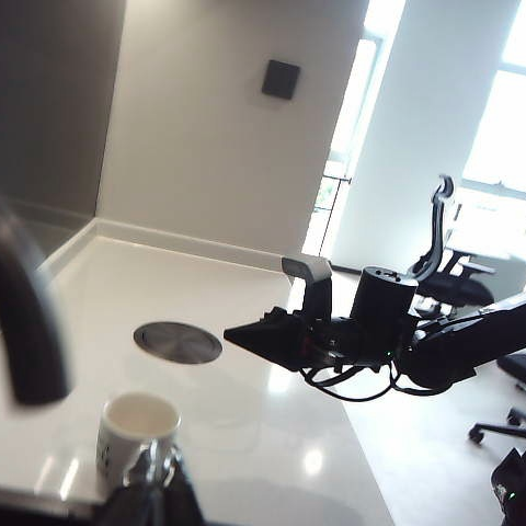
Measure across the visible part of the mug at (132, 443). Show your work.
Real span ≈ 8.0 cm
Endpoints: (97, 438), (172, 449)
Span in pixels = sqrt((172 - 97)^2 + (449 - 438)^2) = 76 px
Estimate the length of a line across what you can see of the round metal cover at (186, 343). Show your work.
Real span ≈ 15.8 cm
Endpoints: (135, 331), (219, 352)
Span in pixels = sqrt((219 - 135)^2 + (352 - 331)^2) = 87 px
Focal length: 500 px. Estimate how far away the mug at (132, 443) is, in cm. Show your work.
Depth = focal length * real span / span in pixels = 500 * 8.0 / 76 = 52.6 cm
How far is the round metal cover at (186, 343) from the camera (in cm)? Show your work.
Depth = focal length * real span / span in pixels = 500 * 15.8 / 87 = 90.8 cm
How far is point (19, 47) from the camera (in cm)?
71.2
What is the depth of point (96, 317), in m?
0.938
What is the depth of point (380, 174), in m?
3.682
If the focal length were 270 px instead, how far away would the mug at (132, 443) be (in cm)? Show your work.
Depth = focal length * real span / span in pixels = 270 * 8.0 / 76 = 28.4 cm
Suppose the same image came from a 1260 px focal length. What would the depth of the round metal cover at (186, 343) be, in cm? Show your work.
Depth = focal length * real span / span in pixels = 1260 * 15.8 / 87 = 228.8 cm
